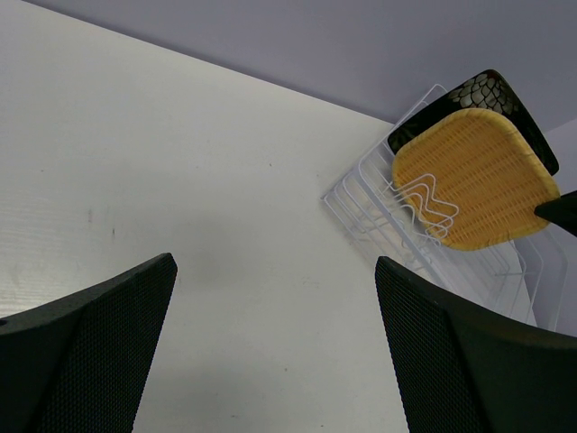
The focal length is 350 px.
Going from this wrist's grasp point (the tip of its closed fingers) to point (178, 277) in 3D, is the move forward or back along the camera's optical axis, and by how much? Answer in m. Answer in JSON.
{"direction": "forward", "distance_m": 0.238}

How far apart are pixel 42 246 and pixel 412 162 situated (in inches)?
20.23

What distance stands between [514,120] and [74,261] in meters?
0.588

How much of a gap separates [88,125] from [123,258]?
155 millimetres

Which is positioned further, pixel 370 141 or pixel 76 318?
pixel 370 141

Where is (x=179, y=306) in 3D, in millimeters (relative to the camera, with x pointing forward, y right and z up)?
(379, -116, -94)

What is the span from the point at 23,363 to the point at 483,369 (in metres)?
0.088

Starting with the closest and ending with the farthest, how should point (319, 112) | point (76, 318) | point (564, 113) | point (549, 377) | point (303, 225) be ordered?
point (549, 377) < point (76, 318) < point (303, 225) < point (319, 112) < point (564, 113)

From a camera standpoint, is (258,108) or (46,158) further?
(258,108)

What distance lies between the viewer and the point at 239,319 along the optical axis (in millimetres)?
408

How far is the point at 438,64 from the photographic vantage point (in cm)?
56.3

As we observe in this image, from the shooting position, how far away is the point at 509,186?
0.480 metres

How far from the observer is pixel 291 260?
0.468 metres

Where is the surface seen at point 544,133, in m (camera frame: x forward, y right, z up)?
(0.785, 0.581, 0.193)

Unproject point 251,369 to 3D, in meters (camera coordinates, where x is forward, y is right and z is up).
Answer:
(0.397, -0.040, -0.170)

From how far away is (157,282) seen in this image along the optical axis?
132 millimetres

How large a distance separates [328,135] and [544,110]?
482mm

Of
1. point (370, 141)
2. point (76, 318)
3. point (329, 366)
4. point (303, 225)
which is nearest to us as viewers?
point (76, 318)

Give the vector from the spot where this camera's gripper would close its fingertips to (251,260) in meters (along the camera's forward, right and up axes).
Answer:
(0.289, -0.039, -0.034)

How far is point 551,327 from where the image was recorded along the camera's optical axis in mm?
719

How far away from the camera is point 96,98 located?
402 mm

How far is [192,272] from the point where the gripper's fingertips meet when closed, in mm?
271

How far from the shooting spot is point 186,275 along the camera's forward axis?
392 millimetres

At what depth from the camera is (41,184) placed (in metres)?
0.348

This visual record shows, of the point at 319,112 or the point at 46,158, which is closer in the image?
the point at 46,158

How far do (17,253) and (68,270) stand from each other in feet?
0.144

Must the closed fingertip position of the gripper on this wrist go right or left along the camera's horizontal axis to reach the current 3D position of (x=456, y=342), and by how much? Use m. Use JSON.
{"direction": "right", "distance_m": 0.043}
